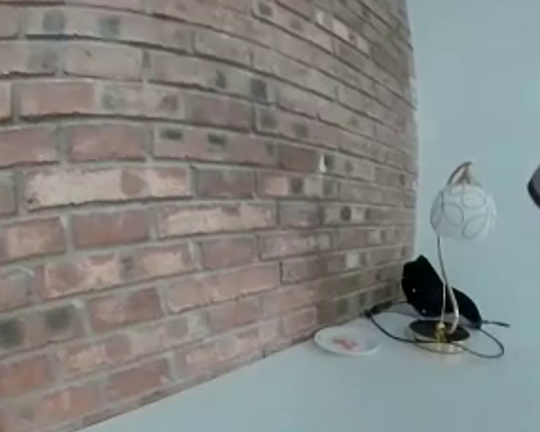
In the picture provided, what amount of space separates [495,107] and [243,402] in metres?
1.099

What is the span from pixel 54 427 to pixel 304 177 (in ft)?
2.063

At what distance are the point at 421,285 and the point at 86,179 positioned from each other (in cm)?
80.1

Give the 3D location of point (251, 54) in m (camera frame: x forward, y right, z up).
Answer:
(0.535, -0.034, 0.302)

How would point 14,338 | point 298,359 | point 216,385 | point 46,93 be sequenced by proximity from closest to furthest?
point 14,338
point 46,93
point 216,385
point 298,359

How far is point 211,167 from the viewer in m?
0.478

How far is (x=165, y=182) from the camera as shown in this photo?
427mm

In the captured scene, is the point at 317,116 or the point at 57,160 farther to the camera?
the point at 317,116

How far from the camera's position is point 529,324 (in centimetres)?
66.1

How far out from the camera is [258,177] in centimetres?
53.9

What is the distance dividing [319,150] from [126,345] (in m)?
0.538

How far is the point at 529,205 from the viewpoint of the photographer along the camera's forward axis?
718 millimetres

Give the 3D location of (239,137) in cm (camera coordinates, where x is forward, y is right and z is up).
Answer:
(51.5, -5.2, 13.7)

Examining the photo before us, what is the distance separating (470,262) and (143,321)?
973 mm

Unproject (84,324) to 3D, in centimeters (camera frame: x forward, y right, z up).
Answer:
(33.2, -25.7, -13.2)

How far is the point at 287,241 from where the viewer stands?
0.580 m

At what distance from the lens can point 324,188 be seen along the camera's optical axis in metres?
0.659

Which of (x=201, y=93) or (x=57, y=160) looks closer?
(x=57, y=160)

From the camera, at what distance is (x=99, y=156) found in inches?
14.51

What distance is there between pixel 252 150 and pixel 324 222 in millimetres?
238

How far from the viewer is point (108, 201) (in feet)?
1.223

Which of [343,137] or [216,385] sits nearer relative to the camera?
[216,385]

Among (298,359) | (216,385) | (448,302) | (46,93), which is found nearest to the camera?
(46,93)
